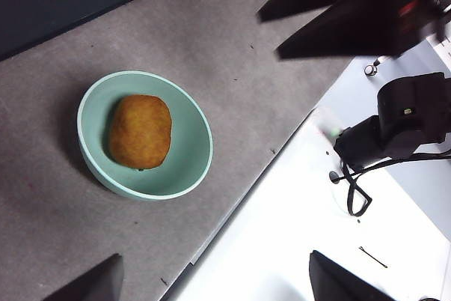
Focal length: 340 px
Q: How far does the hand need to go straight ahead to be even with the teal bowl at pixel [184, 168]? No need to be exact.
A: The approach depth from the fingertips to the teal bowl at pixel [184, 168] is about 21 centimeters.
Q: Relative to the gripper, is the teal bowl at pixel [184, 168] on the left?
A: yes
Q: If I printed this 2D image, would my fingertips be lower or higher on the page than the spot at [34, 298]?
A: The fingertips are higher in the 2D image.
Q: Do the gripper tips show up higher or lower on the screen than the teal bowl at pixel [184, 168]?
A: In the frame, the gripper tips appear lower than the teal bowl at pixel [184, 168].
